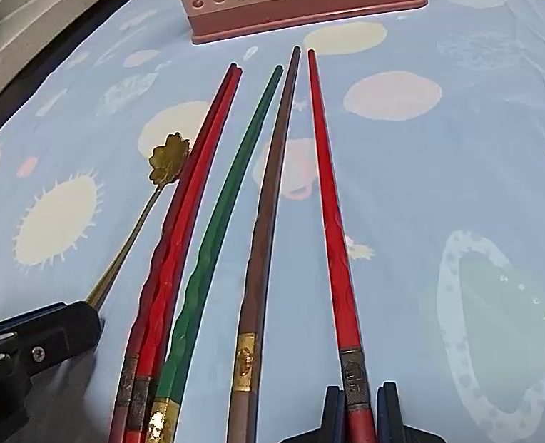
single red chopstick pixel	<335, 255>
